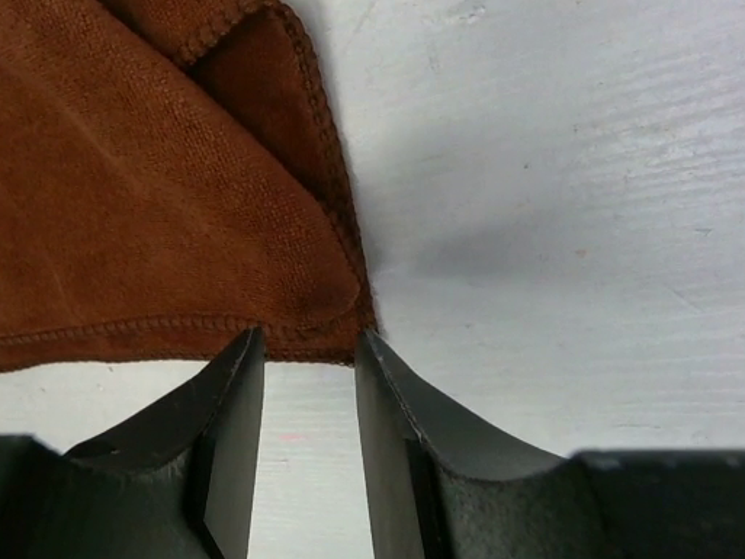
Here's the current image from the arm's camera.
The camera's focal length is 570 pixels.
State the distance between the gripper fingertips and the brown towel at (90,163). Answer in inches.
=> 3.6
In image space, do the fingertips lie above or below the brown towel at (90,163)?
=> below
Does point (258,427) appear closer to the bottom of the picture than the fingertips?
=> yes
